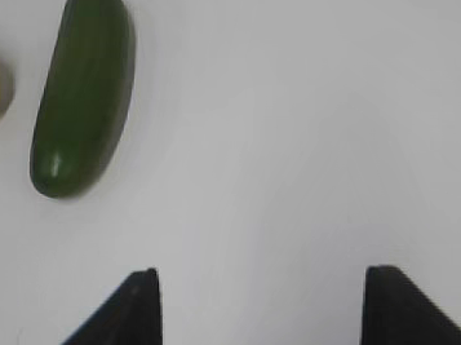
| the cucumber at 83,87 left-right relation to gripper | left |
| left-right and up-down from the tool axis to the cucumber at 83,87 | 107 millimeters left; 39 millimeters down |
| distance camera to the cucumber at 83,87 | 399 millimeters |
